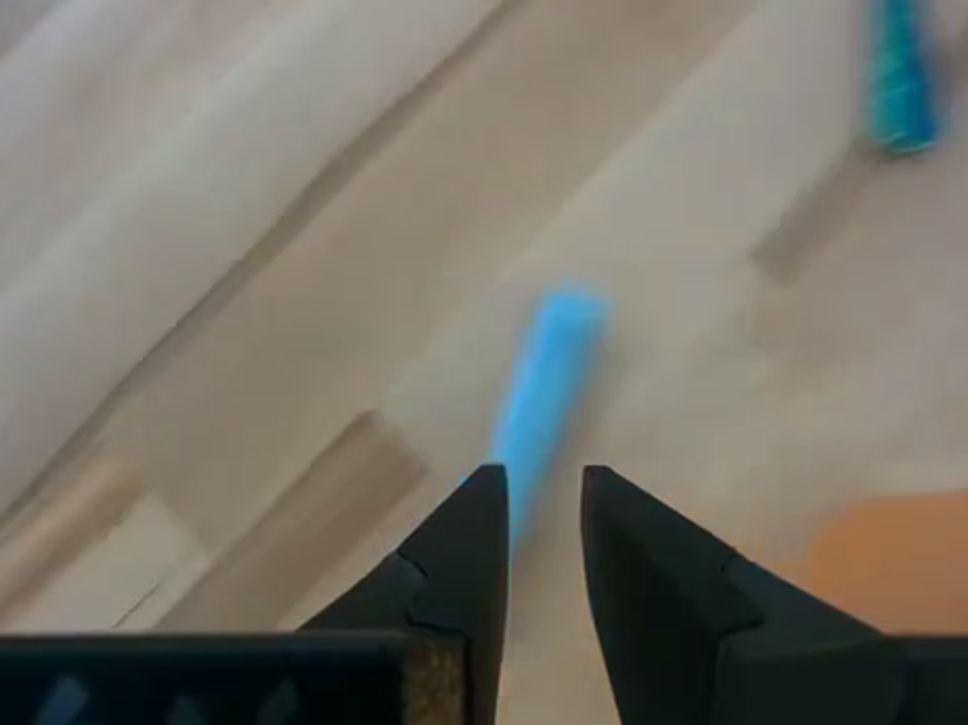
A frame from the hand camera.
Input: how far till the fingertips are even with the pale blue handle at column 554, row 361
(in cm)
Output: 6.1 cm
